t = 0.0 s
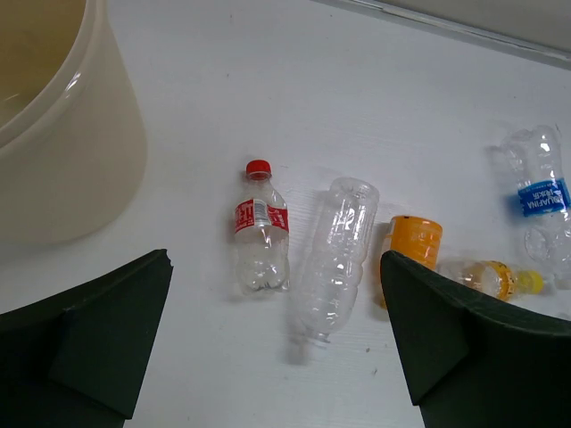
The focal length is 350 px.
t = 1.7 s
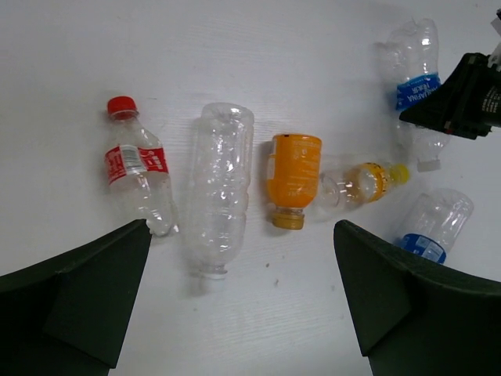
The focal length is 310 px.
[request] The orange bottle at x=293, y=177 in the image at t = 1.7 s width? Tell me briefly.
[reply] Best guess: 0.064 metres.
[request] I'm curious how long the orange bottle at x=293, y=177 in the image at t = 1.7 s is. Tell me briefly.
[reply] It's 0.114 metres long.
